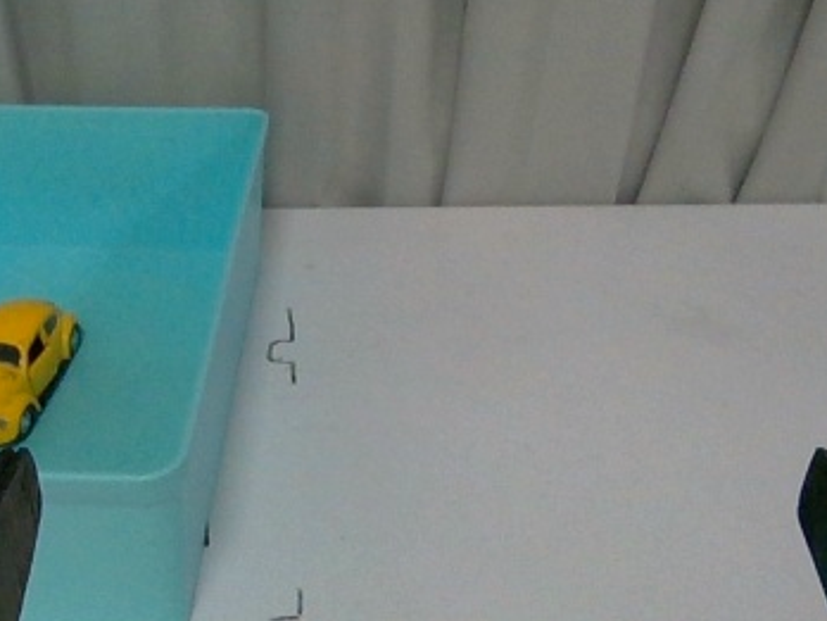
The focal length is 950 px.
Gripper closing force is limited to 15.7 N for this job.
Question: Left of the end effector or right of it, where's the yellow beetle toy at [8, 367]?
Answer: left

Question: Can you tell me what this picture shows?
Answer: A yellow toy car sits in a turquoise bin on a pale surface with black marks, in front of grey curtains, with dark gripper tips at the lower edges.

Question: Say the depth of the yellow beetle toy at [8, 367]. (in centimeters)
Answer: 44.4cm

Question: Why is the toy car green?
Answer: It isn't green; it's yellow.

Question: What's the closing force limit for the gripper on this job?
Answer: 15.7 N

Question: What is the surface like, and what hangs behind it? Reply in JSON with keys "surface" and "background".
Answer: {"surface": "pale, flat tabletop with a few black line marks", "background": "grey pleated curtain"}

Question: What up/down adjustment of the end effector, in its own frame, centers it on the turquoise box at [134, 510]? (in centimeters)
Answer: down by 16.6cm

Question: Relative to where the hand is now, is the turquoise box at [134, 510] left or right?
Answer: left

